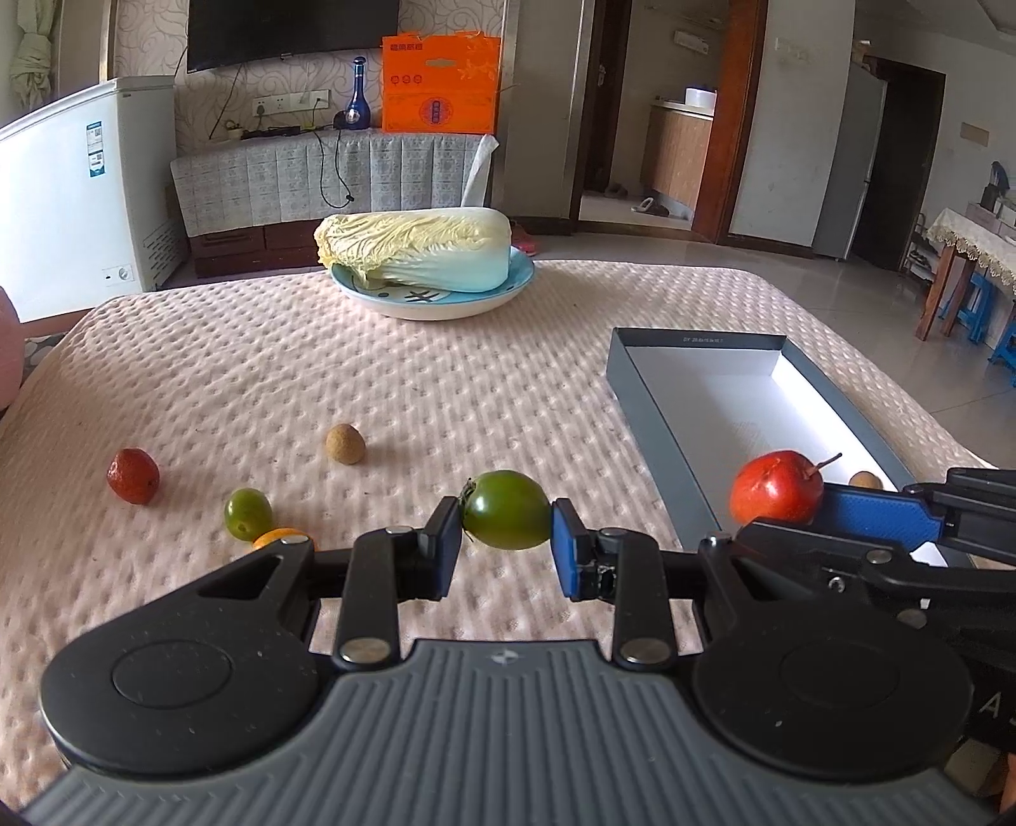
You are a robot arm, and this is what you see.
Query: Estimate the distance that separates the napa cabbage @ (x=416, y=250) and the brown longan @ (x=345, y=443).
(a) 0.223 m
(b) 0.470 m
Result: a
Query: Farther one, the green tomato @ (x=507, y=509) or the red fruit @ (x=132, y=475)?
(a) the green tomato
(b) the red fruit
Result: b
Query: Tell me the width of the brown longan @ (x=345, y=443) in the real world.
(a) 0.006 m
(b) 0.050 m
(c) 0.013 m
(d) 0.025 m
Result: d
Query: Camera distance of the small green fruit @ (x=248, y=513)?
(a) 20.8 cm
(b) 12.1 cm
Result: a
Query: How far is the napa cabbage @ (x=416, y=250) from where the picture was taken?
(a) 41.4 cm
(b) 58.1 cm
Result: a
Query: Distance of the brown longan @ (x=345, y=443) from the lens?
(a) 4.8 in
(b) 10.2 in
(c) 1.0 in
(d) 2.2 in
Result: b
